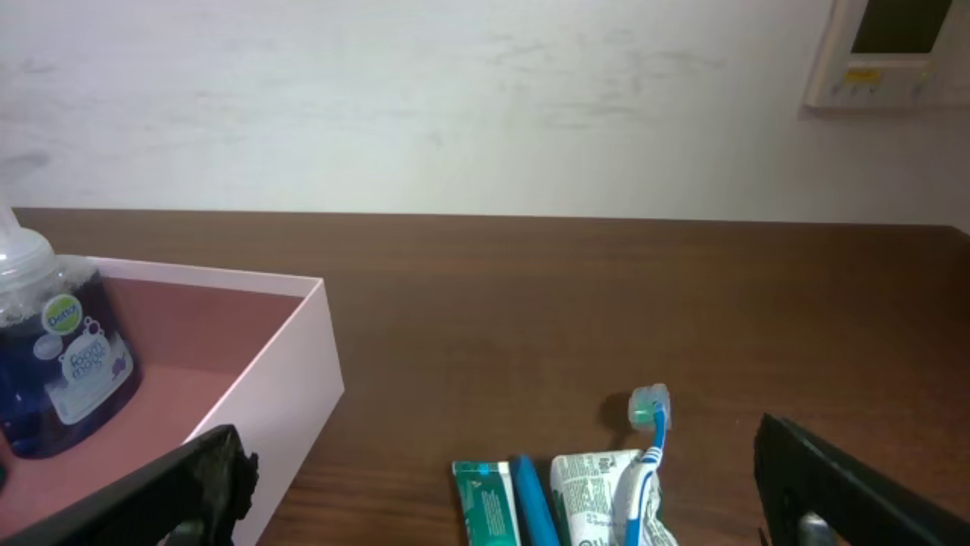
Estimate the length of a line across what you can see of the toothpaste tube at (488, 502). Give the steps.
Real size: about 2.7 cm
Edges: (462, 507), (513, 499)
Size in pixels = sqrt((513 - 462)^2 + (507 - 499)^2) = 52 px
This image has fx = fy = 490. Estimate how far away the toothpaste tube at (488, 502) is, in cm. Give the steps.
Depth = focal length * real size / size in pixels = 490 * 2.7 / 52 = 25.4 cm
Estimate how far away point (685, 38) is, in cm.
52.1
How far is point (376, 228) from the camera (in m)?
0.598
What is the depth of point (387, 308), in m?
0.443
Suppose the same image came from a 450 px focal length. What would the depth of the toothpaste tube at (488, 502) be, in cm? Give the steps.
Depth = focal length * real size / size in pixels = 450 * 2.7 / 52 = 23.4 cm
